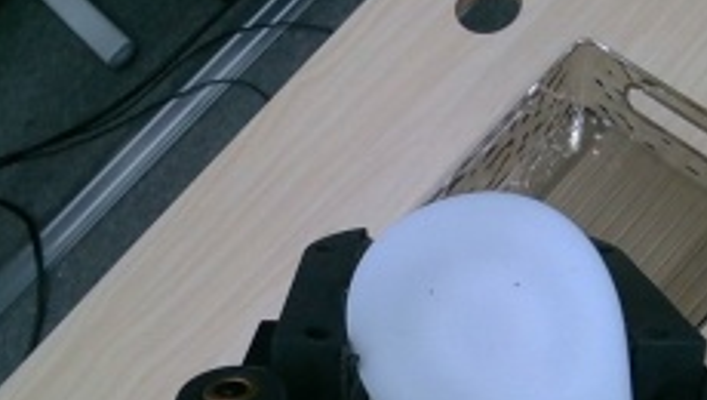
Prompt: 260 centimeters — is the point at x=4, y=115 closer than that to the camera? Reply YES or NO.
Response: YES.

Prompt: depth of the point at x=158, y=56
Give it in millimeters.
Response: 1397 millimeters.

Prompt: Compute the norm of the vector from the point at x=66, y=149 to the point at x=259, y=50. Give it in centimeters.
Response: 43.7 centimeters.

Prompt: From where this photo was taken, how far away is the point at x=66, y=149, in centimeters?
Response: 138.2 centimeters.

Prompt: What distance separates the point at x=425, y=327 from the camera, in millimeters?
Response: 82 millimeters.

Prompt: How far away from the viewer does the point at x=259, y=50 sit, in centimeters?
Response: 133.0 centimeters.

